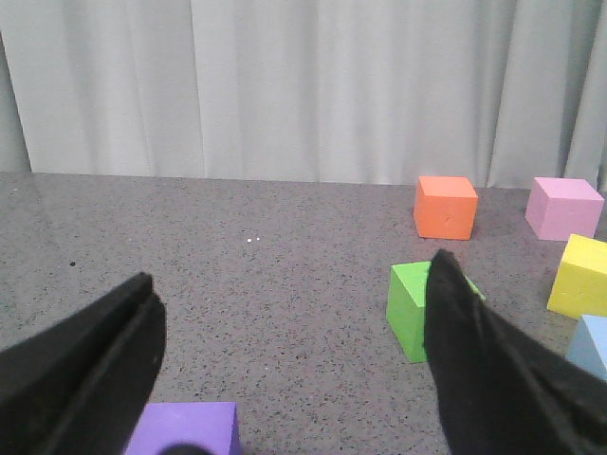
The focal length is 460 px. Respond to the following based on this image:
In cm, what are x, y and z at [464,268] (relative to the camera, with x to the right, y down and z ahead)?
(18.2, 7.1, 53.0)

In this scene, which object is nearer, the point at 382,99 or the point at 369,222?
the point at 369,222

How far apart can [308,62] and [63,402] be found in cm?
64.2

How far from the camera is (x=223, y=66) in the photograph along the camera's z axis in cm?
67.1

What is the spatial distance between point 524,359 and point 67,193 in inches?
29.02

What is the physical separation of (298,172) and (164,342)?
639 millimetres

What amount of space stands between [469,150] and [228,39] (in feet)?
1.27

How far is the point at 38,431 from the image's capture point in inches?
2.60

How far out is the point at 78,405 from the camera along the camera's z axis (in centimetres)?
7.3

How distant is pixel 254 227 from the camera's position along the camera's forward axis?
610 millimetres

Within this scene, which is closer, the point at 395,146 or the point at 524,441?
the point at 524,441

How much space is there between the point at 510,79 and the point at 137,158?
0.57 meters

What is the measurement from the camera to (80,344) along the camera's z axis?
7.5 cm

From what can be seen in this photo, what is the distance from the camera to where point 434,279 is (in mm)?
108

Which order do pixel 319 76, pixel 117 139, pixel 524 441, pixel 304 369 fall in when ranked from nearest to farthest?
pixel 524 441 < pixel 304 369 < pixel 319 76 < pixel 117 139

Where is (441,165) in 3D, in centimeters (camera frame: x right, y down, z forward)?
(21.1, -6.3, 71.6)

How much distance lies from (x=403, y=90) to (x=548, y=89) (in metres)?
0.20

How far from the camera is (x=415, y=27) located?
0.63m

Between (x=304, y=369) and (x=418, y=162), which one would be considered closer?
(x=304, y=369)

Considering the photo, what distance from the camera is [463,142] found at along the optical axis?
2.290ft

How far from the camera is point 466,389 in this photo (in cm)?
9.2

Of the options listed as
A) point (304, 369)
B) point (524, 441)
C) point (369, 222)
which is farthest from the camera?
point (369, 222)

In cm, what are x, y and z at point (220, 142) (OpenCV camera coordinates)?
(-13.1, -9.9, 72.4)
